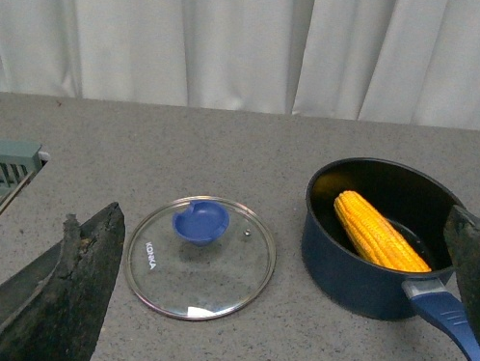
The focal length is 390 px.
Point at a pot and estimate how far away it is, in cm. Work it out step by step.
Location: (414, 203)
Endpoints: (379, 318), (442, 185)
Size in the image = sqrt((442 - 379)^2 + (318 - 185)^2) = 147 px
True size: about 16.0 cm
Depth = focal length * true size / size in the image = 390 * 16.0 / 147 = 42.4 cm
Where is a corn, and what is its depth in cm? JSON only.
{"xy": [378, 242], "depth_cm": 39.2}
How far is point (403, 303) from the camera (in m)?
0.364
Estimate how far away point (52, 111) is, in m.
0.696
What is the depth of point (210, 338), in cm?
36.1
